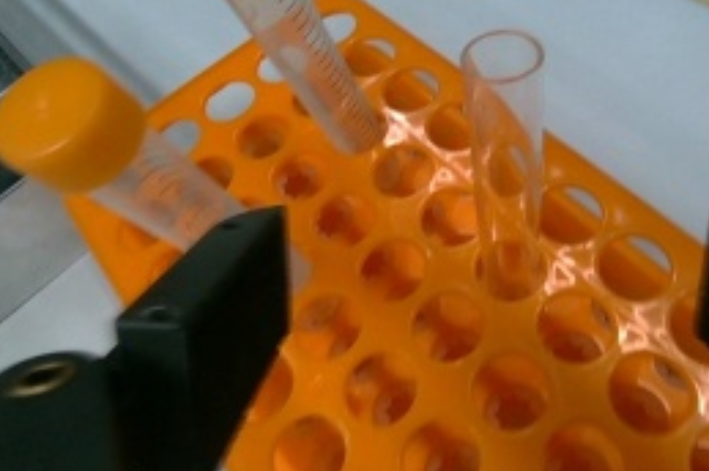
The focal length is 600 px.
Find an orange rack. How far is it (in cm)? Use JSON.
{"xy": [458, 406], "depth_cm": 14.1}
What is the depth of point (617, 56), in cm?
25.0
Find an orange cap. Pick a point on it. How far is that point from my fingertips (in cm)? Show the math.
Where the fingertips would meet: pixel (482, 231), depth ≈ 11.2 cm
Orange cap: pixel (67, 116), depth ≈ 9.1 cm
Ahead = object depth - fingertip depth = 9.1 - 11.2 = -2.1 cm
Right of the fingertips ≈ -6.6 cm
Down from the fingertips ≈ -1.9 cm
Total distance = √(ahead² + right² + down²) = √((-2.1)² + (-6.6)² + (-1.9)²) = 7.2 cm
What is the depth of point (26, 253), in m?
0.220
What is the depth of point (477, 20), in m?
0.274
